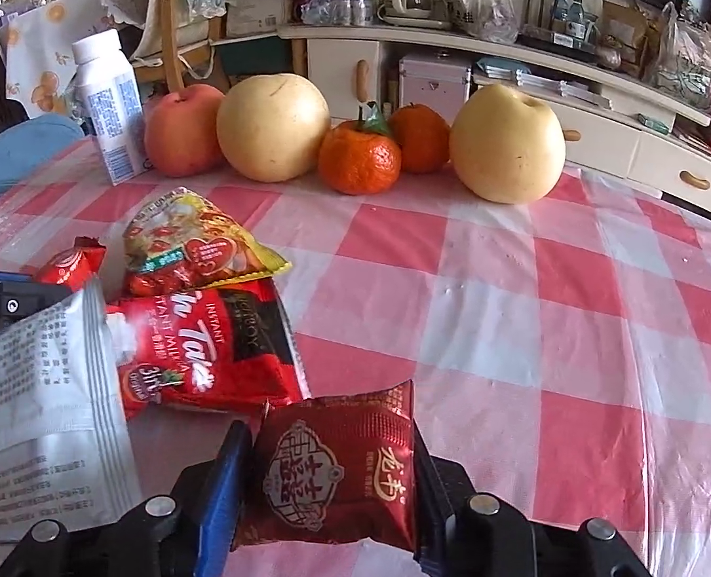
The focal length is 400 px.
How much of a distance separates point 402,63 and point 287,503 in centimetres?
125.2

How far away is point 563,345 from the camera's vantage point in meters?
0.170

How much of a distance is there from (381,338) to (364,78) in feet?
3.985

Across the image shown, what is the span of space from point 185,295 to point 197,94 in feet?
0.634

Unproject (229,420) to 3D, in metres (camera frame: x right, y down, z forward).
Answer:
(-0.048, 0.050, 0.143)

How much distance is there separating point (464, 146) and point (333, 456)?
0.218 m

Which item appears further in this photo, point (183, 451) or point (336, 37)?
point (336, 37)

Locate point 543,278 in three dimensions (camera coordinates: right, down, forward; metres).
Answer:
(0.103, -0.007, 0.204)

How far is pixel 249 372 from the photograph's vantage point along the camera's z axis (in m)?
0.145

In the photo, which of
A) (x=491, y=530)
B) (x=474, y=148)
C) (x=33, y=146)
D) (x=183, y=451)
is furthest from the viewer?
(x=33, y=146)

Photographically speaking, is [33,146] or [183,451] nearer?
[183,451]

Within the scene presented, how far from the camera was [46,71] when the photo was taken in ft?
2.890

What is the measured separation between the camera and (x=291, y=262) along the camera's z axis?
0.693 ft

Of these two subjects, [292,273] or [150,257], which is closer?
[150,257]

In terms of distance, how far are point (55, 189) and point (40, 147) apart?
1.330 feet

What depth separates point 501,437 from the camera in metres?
0.138

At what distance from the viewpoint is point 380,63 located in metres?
1.142

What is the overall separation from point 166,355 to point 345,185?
0.159m

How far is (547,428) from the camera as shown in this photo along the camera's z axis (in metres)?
0.140

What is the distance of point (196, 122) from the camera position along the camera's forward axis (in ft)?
0.854

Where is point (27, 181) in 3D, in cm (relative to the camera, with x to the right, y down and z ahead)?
(-37.8, -13.9, 34.3)

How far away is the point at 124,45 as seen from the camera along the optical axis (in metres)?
1.065

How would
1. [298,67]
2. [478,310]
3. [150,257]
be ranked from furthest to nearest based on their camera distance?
[298,67]
[478,310]
[150,257]
